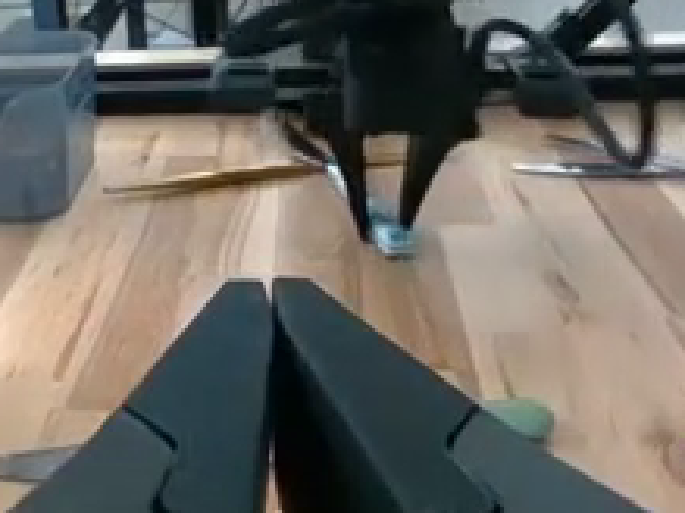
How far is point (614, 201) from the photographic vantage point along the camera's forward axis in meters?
0.58

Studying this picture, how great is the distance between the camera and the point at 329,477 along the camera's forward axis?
0.08 metres

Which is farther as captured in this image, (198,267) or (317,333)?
(198,267)

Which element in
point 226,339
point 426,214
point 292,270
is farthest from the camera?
point 426,214

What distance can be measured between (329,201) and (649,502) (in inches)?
10.69

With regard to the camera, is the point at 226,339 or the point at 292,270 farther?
the point at 292,270

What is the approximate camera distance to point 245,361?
0.08 meters

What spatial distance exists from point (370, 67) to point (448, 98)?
39 mm

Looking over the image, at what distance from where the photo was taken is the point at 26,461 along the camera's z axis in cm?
37.4

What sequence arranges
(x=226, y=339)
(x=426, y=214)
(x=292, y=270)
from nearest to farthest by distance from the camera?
(x=226, y=339) → (x=292, y=270) → (x=426, y=214)

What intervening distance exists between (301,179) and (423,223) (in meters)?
0.09

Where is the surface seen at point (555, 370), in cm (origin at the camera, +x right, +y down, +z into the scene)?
(8.3, 4.5, 43.3)

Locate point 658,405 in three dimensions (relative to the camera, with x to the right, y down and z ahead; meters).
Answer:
(0.117, 0.055, 0.414)

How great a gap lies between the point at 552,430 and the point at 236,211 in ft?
0.79

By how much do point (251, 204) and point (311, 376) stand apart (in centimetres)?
50.4

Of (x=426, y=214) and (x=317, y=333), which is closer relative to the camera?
(x=317, y=333)

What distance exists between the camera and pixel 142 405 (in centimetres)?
7.5

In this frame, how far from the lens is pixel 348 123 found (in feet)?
1.49

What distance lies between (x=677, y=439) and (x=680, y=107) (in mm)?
379

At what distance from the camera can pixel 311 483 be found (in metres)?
0.09

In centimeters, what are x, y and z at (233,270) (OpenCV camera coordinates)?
(-5.7, 0.7, 51.2)

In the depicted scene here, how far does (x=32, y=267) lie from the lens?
0.52 meters

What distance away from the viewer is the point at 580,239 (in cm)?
53.9
